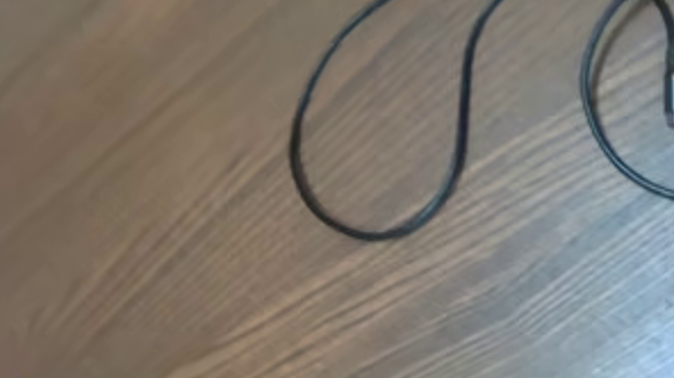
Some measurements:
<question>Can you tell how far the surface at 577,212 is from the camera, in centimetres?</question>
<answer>42.0 cm</answer>
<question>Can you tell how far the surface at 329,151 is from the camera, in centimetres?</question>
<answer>52.3 cm</answer>
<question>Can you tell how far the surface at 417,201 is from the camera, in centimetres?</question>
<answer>47.6 cm</answer>
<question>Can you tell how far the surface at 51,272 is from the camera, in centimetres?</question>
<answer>64.6 cm</answer>
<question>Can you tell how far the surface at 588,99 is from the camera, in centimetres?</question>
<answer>43.0 cm</answer>
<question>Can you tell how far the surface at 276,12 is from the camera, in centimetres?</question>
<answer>58.3 cm</answer>
